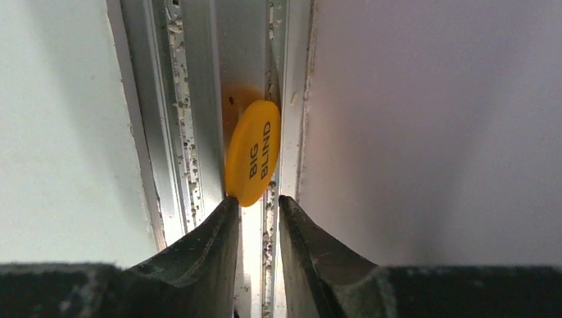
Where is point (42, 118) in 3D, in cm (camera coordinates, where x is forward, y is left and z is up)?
(9.3, 6.6, 1.1)

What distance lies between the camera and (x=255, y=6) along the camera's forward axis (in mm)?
138

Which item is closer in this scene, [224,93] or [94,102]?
[94,102]

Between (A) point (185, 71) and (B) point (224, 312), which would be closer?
(B) point (224, 312)

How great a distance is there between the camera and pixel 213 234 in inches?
3.78

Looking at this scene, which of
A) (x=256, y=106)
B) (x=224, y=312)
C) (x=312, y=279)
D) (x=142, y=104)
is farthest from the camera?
(x=256, y=106)

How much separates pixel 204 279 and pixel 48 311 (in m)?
0.035

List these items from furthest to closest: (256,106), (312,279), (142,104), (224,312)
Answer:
(256,106) > (142,104) > (224,312) > (312,279)

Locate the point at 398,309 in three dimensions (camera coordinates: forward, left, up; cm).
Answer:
(3.3, -1.1, -1.4)

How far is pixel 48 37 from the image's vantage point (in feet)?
0.272

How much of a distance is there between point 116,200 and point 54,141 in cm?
2.6

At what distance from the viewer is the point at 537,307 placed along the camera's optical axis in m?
0.033

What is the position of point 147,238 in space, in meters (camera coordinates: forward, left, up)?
(0.122, 0.048, -0.028)

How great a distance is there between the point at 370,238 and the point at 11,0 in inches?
7.77

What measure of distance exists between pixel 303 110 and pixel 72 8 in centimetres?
10.5

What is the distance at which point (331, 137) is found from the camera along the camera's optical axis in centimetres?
17.2

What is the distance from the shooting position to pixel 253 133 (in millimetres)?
145

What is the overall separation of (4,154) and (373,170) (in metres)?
0.156

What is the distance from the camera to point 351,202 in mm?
196

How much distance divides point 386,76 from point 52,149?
13.0 centimetres

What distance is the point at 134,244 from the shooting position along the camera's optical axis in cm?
12.3

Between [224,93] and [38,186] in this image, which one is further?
[224,93]

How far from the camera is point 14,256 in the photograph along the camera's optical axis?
11.4 centimetres
